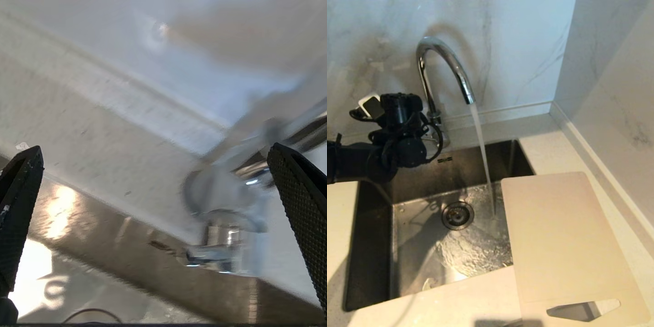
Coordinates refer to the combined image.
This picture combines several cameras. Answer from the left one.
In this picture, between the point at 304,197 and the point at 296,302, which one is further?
the point at 296,302

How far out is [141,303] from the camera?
1.451 feet

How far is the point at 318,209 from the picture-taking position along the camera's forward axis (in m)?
0.09

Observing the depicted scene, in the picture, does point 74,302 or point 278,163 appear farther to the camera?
point 74,302

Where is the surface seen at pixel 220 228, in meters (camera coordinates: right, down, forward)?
(0.058, 0.068, 0.318)

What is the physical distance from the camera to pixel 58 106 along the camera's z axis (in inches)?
11.42

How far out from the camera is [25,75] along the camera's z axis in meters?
0.29

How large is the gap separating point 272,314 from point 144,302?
179 millimetres

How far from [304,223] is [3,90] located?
28.1cm

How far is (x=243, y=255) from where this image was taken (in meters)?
0.32

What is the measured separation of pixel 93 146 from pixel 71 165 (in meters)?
0.03

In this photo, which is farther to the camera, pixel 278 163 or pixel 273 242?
pixel 273 242

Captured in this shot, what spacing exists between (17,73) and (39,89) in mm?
27

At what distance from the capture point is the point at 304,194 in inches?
3.75

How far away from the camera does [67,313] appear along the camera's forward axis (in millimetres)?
399

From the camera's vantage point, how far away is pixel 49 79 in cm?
29.3

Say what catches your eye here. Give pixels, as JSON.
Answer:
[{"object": "faucet", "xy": [231, 214]}]

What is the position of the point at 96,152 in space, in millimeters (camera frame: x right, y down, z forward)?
(-68, -11, 293)
